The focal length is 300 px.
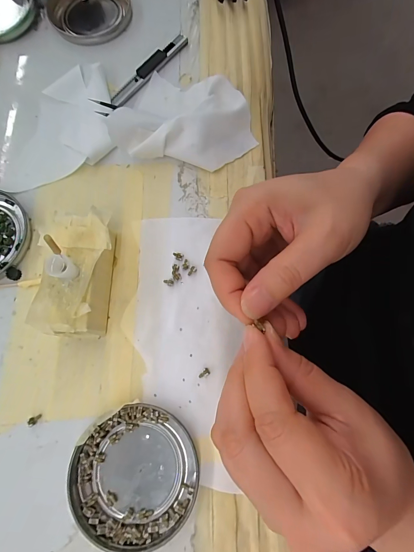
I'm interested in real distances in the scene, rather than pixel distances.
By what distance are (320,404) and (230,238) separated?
0.306ft

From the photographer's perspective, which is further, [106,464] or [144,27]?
[144,27]

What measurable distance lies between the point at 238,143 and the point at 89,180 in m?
0.128

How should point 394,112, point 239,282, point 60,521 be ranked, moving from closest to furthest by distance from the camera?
1. point 239,282
2. point 60,521
3. point 394,112

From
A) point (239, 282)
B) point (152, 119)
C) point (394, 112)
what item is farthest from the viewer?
point (394, 112)

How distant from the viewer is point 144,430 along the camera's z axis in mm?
208

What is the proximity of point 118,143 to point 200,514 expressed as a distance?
26.4 centimetres

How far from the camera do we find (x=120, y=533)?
19.4cm

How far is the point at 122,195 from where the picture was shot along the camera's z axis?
249 millimetres

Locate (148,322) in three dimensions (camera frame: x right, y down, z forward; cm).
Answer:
(-4.2, 3.3, 22.3)

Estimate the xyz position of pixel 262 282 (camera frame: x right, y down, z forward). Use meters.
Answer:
(0.028, 0.003, 0.151)

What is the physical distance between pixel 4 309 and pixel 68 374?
0.231ft

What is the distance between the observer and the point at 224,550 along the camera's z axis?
0.187 m

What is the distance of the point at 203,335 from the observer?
0.220 m

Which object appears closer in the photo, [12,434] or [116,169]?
[12,434]

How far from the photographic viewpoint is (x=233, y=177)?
24.6 cm

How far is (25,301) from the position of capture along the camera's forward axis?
234 mm

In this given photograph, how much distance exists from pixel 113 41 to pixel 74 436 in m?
0.341

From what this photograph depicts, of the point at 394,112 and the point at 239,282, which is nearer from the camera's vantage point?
the point at 239,282

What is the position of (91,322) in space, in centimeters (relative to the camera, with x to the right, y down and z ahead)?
(-7.4, 2.9, 19.9)

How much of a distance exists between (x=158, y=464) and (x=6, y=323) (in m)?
0.149

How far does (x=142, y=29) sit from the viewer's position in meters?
0.290

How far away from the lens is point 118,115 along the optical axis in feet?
0.748
